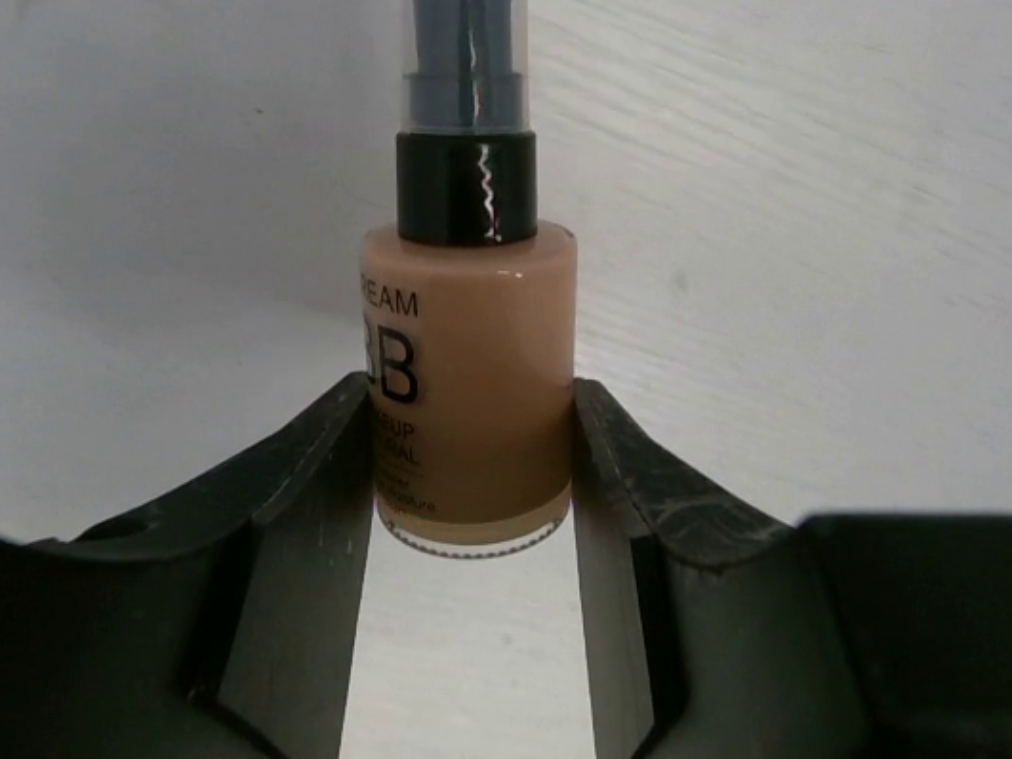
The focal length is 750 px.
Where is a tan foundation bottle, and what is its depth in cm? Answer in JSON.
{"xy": [467, 283], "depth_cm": 11.3}
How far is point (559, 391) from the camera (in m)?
0.128
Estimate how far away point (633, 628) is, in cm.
6.7
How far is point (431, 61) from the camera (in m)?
0.111
